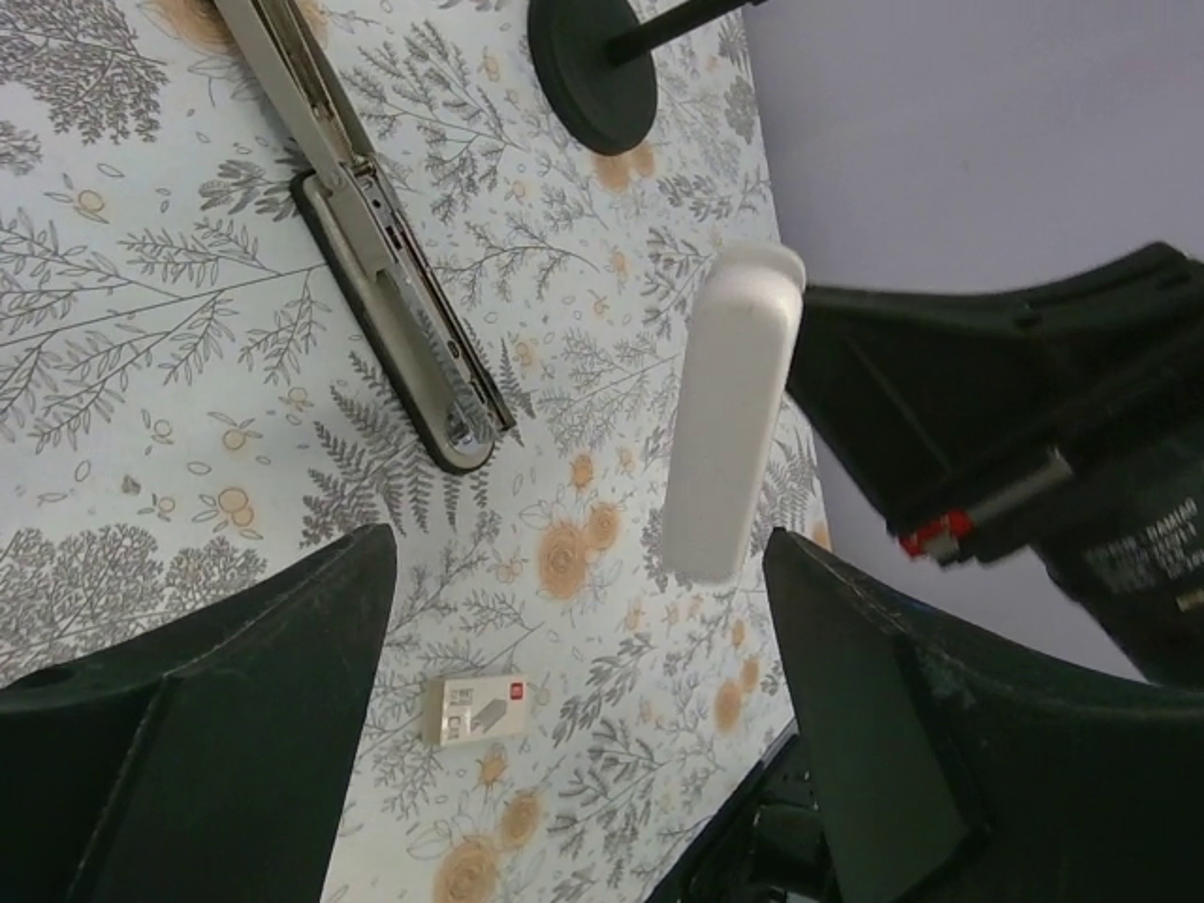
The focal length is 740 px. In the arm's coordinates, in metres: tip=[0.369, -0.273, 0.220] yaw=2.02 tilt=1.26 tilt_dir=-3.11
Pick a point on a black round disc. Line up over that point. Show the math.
Black round disc: pixel (604, 102)
Where the gripper would land: (172, 564)
Offset right in the image: about 0.213 m
Offset up in the image: about 0.295 m
Image right, in the arm's axes = (cos(yaw), sin(yaw)) = (cos(2.02), sin(2.02)) = (-0.434, 0.901)
Image up, in the arm's axes = (-sin(yaw), cos(yaw)) = (-0.901, -0.434)
Move = offset right * image right + offset up * image up = 0.213 * (-0.434, 0.901) + 0.295 * (-0.901, -0.434) = (-0.358, 0.064) m
New position = tip + move = (0.369, -0.273) + (-0.358, 0.064) = (0.011, -0.209) m
Length of the move = sqrt((-0.358)^2 + 0.064^2) = 0.364 m
Lined up before the move (within 0.02 m)? 0.364 >= 0.02, so no
